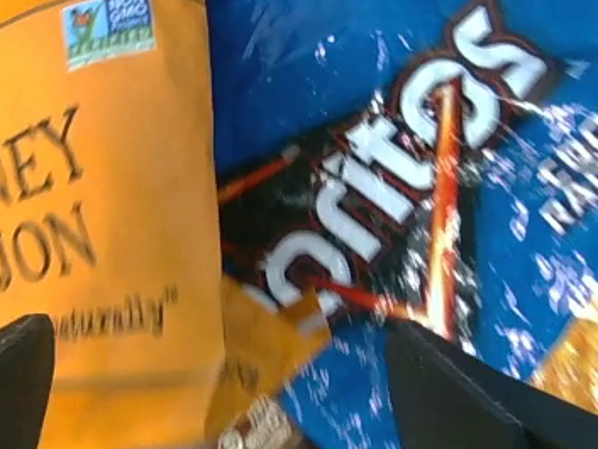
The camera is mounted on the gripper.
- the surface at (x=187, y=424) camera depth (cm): 18.2
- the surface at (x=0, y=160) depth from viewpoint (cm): 18.1
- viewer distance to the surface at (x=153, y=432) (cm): 18.1
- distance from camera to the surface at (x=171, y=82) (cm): 17.9
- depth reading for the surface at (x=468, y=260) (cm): 18.9
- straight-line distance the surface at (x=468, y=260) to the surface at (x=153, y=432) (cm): 10.0
